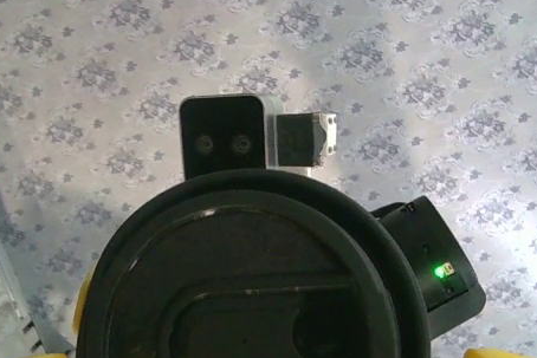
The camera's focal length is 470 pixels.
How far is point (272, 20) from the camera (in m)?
0.549
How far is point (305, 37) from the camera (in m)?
0.552
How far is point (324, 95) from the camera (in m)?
0.569
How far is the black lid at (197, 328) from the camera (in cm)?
8.9
